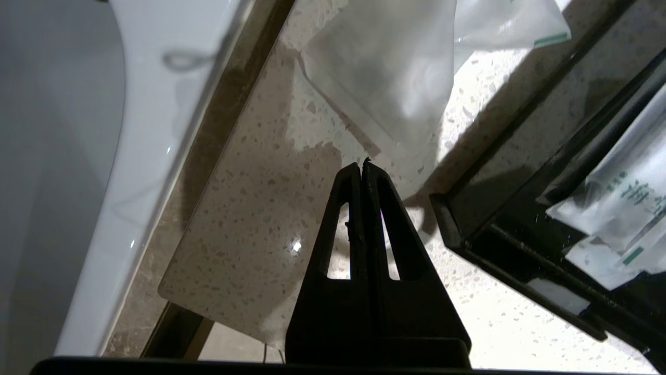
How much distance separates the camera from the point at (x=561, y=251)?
17.3 cm.
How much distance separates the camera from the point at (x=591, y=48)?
14.0 cm.
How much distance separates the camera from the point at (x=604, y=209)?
14.3 cm.
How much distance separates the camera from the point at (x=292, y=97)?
15.4 cm.
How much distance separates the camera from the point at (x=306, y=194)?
17.5 cm.
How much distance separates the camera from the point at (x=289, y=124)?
15.9 cm.
